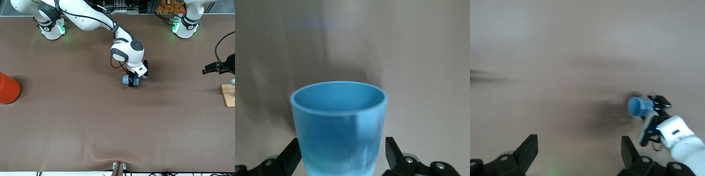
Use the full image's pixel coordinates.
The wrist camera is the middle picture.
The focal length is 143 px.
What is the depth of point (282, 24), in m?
0.142
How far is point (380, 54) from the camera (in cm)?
15.6
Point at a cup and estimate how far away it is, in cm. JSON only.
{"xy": [339, 126], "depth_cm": 10.2}
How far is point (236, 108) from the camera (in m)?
0.151
